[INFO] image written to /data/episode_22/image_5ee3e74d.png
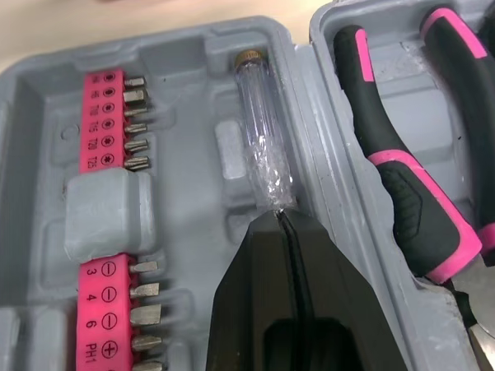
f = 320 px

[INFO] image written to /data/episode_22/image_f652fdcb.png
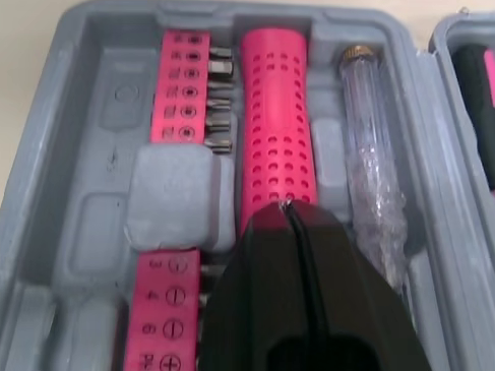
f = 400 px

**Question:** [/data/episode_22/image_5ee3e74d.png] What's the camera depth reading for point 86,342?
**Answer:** The range from the camera to point 86,342 is 9.3 centimeters.

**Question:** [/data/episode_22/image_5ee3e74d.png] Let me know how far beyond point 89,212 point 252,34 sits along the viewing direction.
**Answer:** The depth of point 252,34 minus the depth of point 89,212 comes out to 2.5 centimeters.

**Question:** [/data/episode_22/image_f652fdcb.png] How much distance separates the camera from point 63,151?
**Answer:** Seen from the camera, point 63,151 lies at a depth of 11.8 centimeters.

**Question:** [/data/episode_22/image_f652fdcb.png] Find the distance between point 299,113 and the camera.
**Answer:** Judging by eye, point 299,113 is 12.2 centimeters from the camera.

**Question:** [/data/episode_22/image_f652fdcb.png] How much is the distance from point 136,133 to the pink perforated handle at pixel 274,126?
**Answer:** The real-world distance between point 136,133 and the pink perforated handle at pixel 274,126 is approximately 4.8 centimeters.

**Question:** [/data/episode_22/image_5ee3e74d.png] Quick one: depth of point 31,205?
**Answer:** From the lens, point 31,205 is about 12.2 centimeters away.

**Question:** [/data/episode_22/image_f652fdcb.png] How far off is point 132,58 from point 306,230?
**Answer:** The segment joining point 306,230 and point 132,58 has a length of 10.2 centimeters.

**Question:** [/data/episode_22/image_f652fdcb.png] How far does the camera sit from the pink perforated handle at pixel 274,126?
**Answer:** The pink perforated handle at pixel 274,126 appears at a camera distance of 11.8 centimeters.

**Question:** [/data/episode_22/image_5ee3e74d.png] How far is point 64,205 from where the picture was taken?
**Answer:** Point 64,205 sits 12.5 centimeters from the camera.

